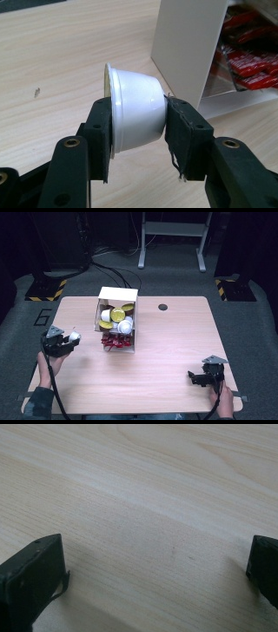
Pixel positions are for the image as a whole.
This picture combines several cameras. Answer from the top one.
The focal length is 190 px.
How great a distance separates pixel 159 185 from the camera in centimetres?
18.6

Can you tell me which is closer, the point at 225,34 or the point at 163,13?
the point at 225,34

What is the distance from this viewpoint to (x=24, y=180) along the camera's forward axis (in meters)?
0.060

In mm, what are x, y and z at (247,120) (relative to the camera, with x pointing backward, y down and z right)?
(-242, 21, 132)

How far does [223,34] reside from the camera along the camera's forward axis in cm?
18.8

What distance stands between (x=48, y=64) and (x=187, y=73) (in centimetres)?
19.6

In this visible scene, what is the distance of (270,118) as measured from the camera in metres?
0.248

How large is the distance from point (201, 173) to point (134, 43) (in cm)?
26.6

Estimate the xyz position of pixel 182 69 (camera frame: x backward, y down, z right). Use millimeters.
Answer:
(-220, -39, 50)

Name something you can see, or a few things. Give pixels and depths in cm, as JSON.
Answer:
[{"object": "small white cup", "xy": [136, 111], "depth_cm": 9.3}]

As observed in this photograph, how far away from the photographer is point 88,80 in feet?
0.838

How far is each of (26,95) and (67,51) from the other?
9.6 centimetres

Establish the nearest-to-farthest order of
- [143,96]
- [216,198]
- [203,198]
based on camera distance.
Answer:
1. [216,198]
2. [143,96]
3. [203,198]

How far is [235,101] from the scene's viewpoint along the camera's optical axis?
25.7 cm

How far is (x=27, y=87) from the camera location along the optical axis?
240mm

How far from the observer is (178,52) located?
8.65 inches

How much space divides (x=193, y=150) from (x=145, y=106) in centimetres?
3.1

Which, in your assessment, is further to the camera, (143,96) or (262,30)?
(262,30)
